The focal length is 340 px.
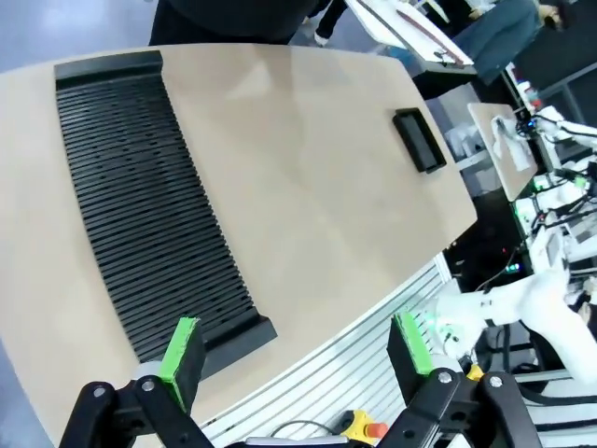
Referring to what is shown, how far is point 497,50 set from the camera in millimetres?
1767

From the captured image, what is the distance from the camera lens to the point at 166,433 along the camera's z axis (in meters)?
0.077

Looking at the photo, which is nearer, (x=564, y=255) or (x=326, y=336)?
(x=326, y=336)

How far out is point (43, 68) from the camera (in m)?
0.382

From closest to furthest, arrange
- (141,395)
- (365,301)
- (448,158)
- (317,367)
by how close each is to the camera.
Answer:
(141,395), (365,301), (317,367), (448,158)

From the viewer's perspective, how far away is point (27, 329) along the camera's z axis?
30.5 cm

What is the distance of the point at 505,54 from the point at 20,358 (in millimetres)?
2632

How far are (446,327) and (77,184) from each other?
99.8 cm

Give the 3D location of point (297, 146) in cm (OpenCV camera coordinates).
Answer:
(-0.2, -15.8, 63.5)

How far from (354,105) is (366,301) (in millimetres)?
463

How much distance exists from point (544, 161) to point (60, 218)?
461.4 centimetres

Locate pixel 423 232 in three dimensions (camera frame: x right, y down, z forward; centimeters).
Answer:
(30.7, 1.0, 79.3)

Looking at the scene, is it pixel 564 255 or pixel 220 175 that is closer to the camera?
pixel 220 175

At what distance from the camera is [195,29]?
62.3 cm

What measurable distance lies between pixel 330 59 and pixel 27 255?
30.54 inches

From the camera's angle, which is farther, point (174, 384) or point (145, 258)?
point (145, 258)

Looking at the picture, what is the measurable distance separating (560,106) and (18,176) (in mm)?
5128

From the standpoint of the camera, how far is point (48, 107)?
14.98 inches

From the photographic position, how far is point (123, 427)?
3.50 inches

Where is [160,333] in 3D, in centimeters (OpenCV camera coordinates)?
(-17.1, 13.0, 38.5)

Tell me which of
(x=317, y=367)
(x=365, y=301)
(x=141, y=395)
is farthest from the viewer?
(x=317, y=367)

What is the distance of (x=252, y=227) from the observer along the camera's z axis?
532mm

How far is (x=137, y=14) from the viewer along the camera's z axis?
4.941ft
